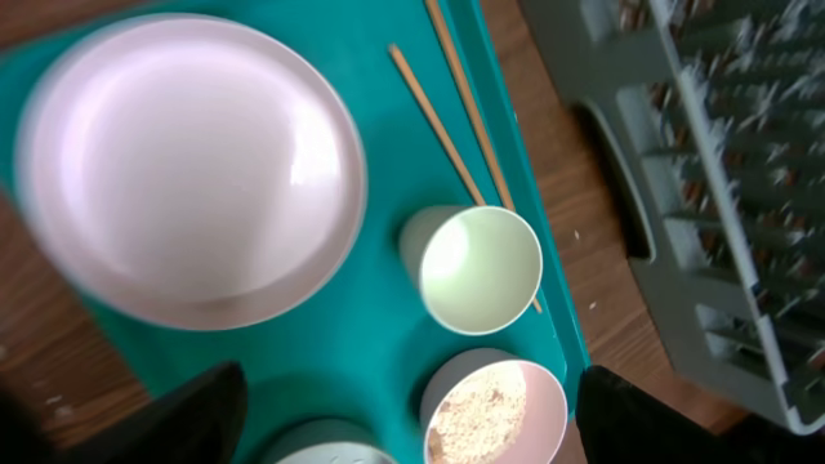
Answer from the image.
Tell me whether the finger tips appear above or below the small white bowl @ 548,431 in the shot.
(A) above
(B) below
(A)

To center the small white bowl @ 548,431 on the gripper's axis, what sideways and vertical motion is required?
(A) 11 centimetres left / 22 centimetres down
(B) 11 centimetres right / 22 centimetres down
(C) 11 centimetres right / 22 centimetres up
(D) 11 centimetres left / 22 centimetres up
(B)

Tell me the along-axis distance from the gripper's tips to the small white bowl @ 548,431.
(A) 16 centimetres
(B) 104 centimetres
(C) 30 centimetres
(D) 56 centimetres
(A)

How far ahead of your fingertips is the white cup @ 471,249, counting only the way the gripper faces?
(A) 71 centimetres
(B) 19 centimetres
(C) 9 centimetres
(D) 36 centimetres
(B)

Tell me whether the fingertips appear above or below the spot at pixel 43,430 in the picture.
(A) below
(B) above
(B)

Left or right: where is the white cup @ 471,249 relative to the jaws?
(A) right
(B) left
(A)

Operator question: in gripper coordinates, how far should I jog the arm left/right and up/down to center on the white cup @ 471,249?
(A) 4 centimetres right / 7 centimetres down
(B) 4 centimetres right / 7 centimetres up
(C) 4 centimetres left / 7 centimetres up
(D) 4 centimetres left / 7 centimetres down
(A)

